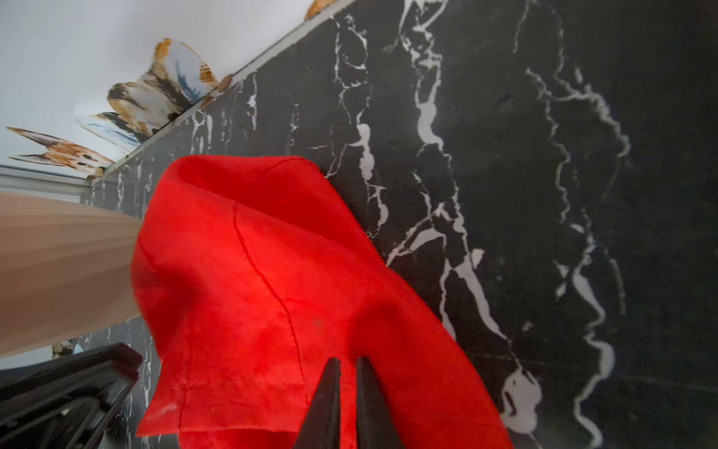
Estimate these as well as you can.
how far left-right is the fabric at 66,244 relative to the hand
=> Something like 0.238 meters to the left.
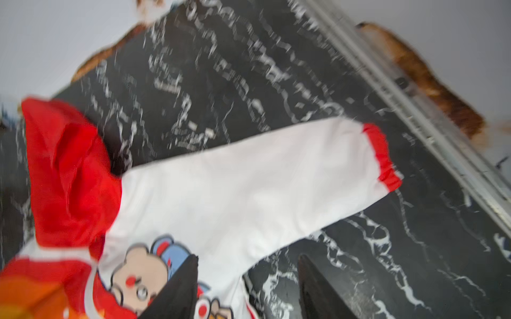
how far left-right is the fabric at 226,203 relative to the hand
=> Something like 0.032 meters to the left.
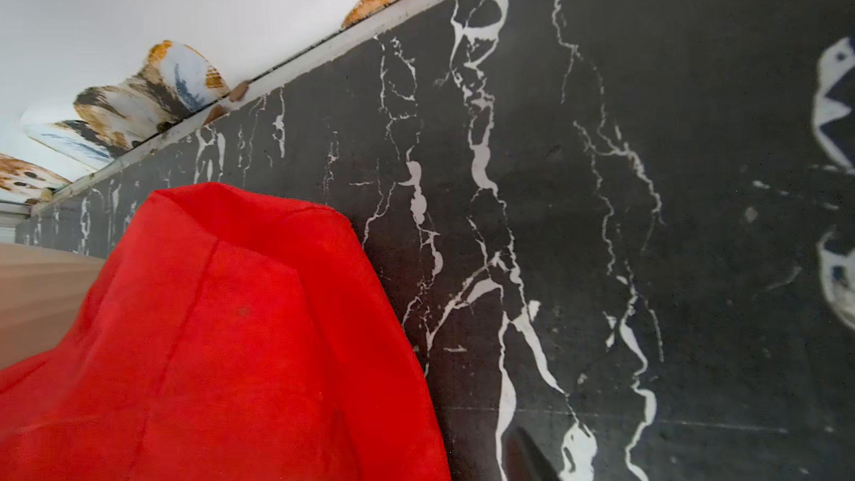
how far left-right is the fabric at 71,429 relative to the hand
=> Something like 0.083 meters to the left.
